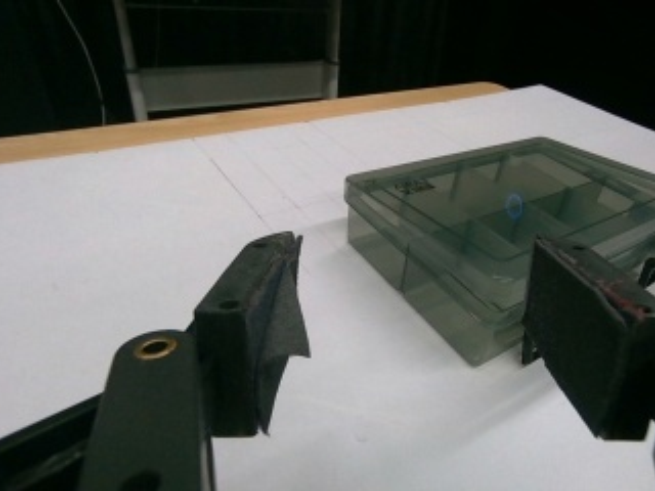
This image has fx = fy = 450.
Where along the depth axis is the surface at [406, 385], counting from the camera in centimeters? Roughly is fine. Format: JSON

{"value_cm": 21}

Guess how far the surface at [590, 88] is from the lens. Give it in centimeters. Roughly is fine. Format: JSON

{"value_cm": 106}

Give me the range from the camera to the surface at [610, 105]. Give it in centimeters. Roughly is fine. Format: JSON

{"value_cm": 99}

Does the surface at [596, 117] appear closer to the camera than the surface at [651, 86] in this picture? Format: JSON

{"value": true}

